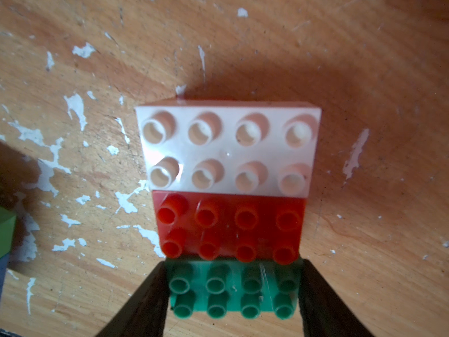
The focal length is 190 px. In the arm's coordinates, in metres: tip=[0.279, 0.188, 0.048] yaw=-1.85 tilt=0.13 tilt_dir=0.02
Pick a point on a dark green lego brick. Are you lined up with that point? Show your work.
Dark green lego brick: pixel (218, 286)
Spot straight below the gripper: (236, 271)
Offset right in the image ≈ -0.007 m
Offset up in the image ≈ 0.003 m
Image right, in the arm's axes = (cos(yaw), sin(yaw)) = (cos(-1.85), sin(-1.85)) = (-0.276, -0.961)
Image up, in the arm's axes = (-sin(yaw), cos(yaw)) = (0.961, -0.276)
Move = offset right × image right + offset up × image up = -0.007 × (-0.276, -0.961) + 0.003 × (0.961, -0.276) = (0.005, 0.006) m
New position = tip + move = (0.279, 0.188) + (0.005, 0.006) = (0.284, 0.194) m
Distance to move = √(0.005² + 0.006²) = 0.008 m
Lined up (within 0.02 m)? 0.008 < 0.02, so yes
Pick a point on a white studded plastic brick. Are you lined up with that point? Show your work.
White studded plastic brick: pixel (212, 158)
Spot straight below the gripper: (236, 271)
Offset right in the image ≈ -0.009 m
Offset up in the image ≈ 0.057 m
Image right, in the arm's axes = (cos(yaw), sin(yaw)) = (cos(-1.85), sin(-1.85)) = (-0.276, -0.961)
Image up, in the arm's axes = (-sin(yaw), cos(yaw)) = (0.961, -0.276)
Move = offset right × image right + offset up × image up = -0.009 × (-0.276, -0.961) + 0.057 × (0.961, -0.276) = (0.057, -0.007) m
New position = tip + move = (0.279, 0.188) + (0.057, -0.007) = (0.336, 0.181) m
Distance to move = √(0.057² + (-0.007)²) = 0.057 m
Lined up (within 0.02 m)? 0.057 ≥ 0.02, so no
